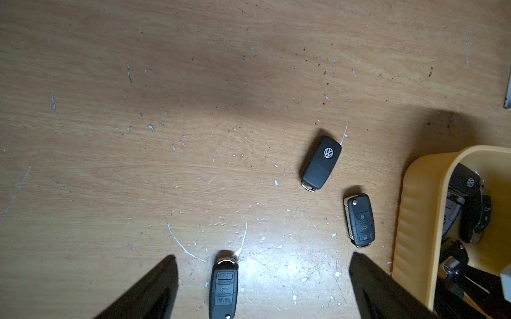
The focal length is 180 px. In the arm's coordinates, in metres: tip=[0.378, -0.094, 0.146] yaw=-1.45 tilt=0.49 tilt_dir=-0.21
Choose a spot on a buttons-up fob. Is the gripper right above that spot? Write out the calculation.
Buttons-up fob: pixel (224, 287)
Where the gripper would land: (243, 202)
Gap right in the picture: about -0.026 m
Gap up in the picture: about -0.093 m
Picture right, in the arm's axes = (cos(yaw), sin(yaw)) = (cos(-1.45), sin(-1.45)) = (0.121, -0.993)
Picture up, in the arm's axes = (-sin(yaw), cos(yaw)) = (0.993, 0.121)
Move = gap right * picture right + gap up * picture up = -0.026 * (0.121, -0.993) + (-0.093) * (0.993, 0.121) = (-0.095, 0.015) m
Target = tip + move = (0.378, -0.094) + (-0.095, 0.015) = (0.283, -0.079) m
Distance to move = sqrt((-0.095)^2 + 0.015^2) = 0.096 m
Lined up (within 0.02 m)? 0.096 >= 0.02, so no
